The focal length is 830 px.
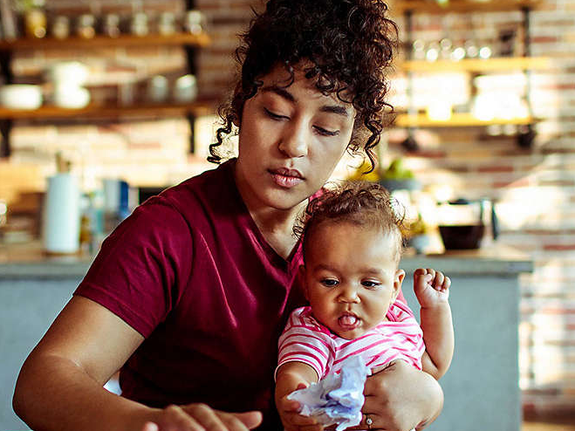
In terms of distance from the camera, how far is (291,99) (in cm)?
147

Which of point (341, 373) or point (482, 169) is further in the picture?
point (482, 169)

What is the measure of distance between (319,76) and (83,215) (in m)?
2.38

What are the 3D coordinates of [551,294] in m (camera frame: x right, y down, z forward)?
(1.50, 0.45, 4.66)

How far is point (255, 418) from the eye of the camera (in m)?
0.97

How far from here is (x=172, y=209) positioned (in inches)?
56.6

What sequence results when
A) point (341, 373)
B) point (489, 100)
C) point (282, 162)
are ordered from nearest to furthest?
point (341, 373) → point (282, 162) → point (489, 100)

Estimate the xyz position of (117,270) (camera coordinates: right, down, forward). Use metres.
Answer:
(-0.27, 0.09, 1.31)

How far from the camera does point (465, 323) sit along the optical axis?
9.30 feet

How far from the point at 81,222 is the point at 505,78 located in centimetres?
257

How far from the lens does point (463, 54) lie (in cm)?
469

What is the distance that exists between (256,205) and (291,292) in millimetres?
187

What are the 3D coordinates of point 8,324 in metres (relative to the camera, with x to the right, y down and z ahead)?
(-0.99, 0.39, 2.92)

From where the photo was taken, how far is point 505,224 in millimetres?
4729

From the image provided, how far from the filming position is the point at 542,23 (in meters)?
4.78

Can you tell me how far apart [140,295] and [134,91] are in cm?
393

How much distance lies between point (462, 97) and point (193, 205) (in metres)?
3.65

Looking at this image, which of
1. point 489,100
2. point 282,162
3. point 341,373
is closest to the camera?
point 341,373

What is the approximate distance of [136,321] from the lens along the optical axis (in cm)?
132

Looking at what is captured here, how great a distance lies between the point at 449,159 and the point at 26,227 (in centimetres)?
255

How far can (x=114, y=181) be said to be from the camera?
451cm

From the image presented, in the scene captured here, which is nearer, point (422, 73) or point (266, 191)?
point (266, 191)
